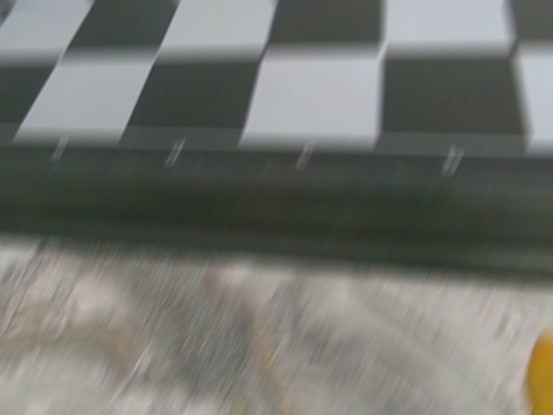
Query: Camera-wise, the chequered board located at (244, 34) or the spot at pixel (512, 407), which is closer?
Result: the spot at pixel (512, 407)
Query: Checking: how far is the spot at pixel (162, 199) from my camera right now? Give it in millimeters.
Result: 170 millimetres
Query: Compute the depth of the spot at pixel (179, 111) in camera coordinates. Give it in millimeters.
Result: 177 millimetres
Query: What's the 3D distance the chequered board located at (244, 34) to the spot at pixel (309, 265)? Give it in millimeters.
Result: 85 millimetres
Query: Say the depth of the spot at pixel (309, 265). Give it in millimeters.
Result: 185 millimetres
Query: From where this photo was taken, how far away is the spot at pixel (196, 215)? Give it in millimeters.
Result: 176 millimetres
